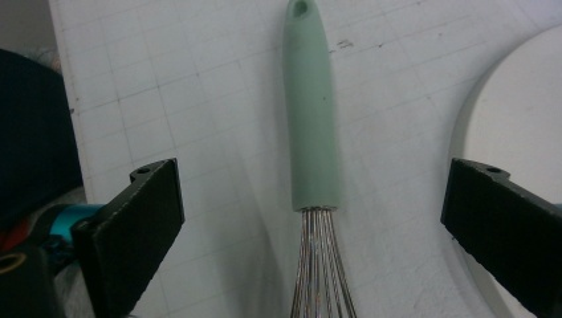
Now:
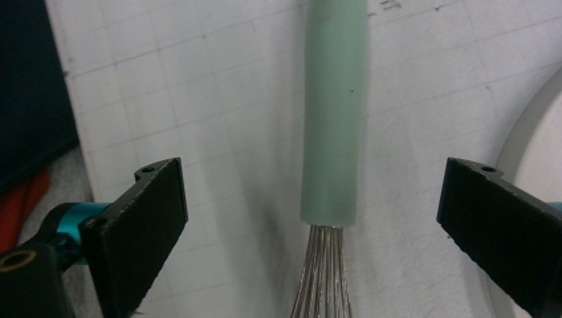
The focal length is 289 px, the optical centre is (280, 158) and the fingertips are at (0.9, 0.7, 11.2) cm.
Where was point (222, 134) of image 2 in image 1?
[215, 151]
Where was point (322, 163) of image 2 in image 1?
[307, 155]
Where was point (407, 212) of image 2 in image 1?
[385, 203]
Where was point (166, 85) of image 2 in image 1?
[165, 114]
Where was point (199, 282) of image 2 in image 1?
[197, 295]
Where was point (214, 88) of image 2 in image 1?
[207, 113]
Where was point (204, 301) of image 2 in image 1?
[203, 314]
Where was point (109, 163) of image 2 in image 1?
[108, 186]
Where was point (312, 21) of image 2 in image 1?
[287, 53]
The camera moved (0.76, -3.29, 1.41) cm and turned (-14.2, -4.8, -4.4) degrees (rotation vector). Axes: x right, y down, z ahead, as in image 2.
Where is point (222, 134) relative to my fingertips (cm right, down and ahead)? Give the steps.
Same point in image 1: (215, 151)
Lens distortion: small
Corrected for the turn = (215, 151) rotated by (14.2, 4.8, 4.4) degrees = (242, 74)
Shift in y = 74 - 134 = -60 px
Pixels from centre = 74 - 158 = -84 px
Depth = (focal length × move down - pixels from centre × move ahead) / shift = (289 × (-3.29) - (-84) × 1.41) / (-60) = (-950.81 - (-118.44)) / (-60) = -832.37 / (-60) = 13.9 cm
Right of the camera = (x - centre x) × depth / focal length = (222 - 280) × 13.9 / 289 = -2.8 cm
Down from the camera = (y - centre y) × depth / focal length = (134 - 158) × 13.9 / 289 = -1.2 cm
Offset = (right, down, depth) - fingertips = (-2.8, -1.2, 13.9) - (0.9, 0.7, 11.2) = (-3.7, -1.9, 2.7) cm
Between the fingers? no
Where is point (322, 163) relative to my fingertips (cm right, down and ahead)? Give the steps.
Same point in image 1: (307, 155)
Lens distortion: small
Corrected for the turn = (307, 155) rotated by (14.2, 4.8, 4.4) degrees = (336, 84)
Shift in y = 84 - 163 = -79 px
Pixels from centre = 84 - 158 = -74 px
Depth = (focal length × move down - pixels from centre × move ahead) / shift = (289 × (-3.29) - (-74) × 1.41) / (-79) = (-950.81 - (-104.34)) / (-79) = -846.47 / (-79) = 10.7 cm
Right of the camera = (x - centre x) × depth / focal length = (322 - 280) × 10.7 / 289 = 1.6 cm
Down from the camera = (y - centre y) × depth / focal length = (163 - 158) × 10.7 / 289 = 0.2 cm
Offset = (right, down, depth) - fingertips = (1.6, 0.2, 10.7) - (0.9, 0.7, 11.2) = (0.7, -0.5, -0.5) cm
Between the fingers? yes
